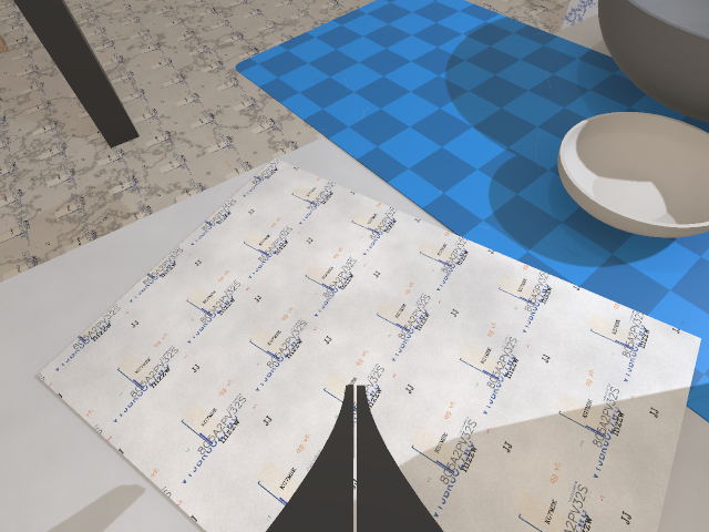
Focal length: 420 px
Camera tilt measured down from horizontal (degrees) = 54
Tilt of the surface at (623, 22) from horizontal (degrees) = 81
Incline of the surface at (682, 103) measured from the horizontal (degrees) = 46
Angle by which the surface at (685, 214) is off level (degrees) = 25
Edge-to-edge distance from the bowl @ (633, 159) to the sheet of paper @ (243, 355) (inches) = 1.7
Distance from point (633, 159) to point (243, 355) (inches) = 11.6
